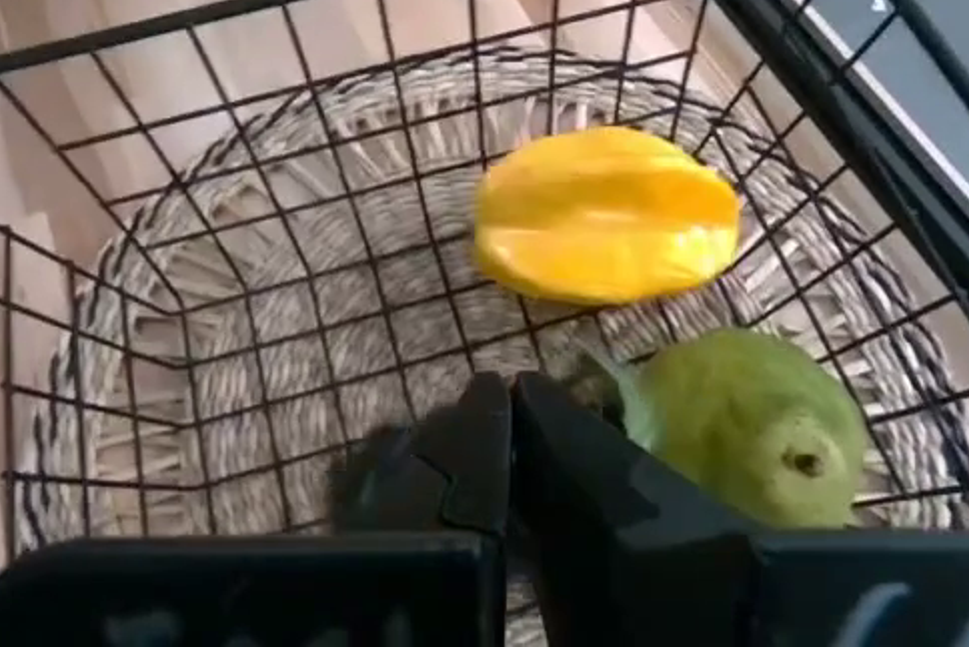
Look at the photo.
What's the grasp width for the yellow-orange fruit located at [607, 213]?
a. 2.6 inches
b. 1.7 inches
a
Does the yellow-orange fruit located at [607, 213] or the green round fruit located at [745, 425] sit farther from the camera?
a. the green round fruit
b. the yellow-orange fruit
b
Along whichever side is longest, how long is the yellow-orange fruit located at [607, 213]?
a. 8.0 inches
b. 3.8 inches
b
